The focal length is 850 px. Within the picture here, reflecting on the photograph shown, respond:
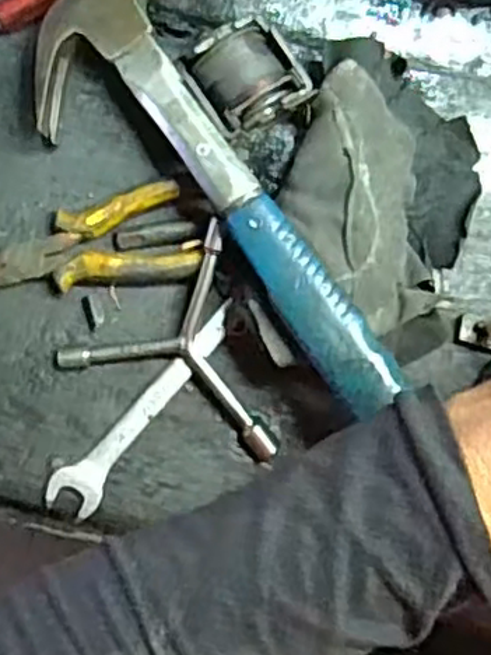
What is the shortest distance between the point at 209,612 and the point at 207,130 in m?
0.253

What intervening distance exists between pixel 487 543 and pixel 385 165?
25.2 cm

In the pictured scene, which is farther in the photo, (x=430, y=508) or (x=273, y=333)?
(x=273, y=333)

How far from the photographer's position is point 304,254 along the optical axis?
1.384 feet

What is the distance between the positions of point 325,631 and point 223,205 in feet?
0.763

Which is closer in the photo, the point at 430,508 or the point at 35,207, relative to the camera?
the point at 430,508

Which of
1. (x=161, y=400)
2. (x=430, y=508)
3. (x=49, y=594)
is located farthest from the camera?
(x=161, y=400)

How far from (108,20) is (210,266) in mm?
147

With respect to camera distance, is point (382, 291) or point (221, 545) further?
point (382, 291)

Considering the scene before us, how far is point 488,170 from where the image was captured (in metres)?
0.477

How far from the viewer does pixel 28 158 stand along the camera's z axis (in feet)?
1.561

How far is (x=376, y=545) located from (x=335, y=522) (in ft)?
0.040

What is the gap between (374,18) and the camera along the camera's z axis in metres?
0.472

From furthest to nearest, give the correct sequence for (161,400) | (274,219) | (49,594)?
(161,400), (274,219), (49,594)

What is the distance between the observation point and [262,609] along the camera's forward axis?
0.814 feet

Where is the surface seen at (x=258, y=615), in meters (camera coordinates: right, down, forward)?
(0.003, 0.075, 0.248)

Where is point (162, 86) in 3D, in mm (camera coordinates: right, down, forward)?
(-44, -128, 436)

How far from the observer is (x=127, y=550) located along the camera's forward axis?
0.879 feet

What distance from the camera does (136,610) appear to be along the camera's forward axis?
25.7cm

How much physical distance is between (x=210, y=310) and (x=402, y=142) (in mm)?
138

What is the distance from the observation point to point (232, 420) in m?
0.469

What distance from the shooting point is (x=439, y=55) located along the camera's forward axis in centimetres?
47.4

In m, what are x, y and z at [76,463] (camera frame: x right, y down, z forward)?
(-0.091, 0.070, 0.472)
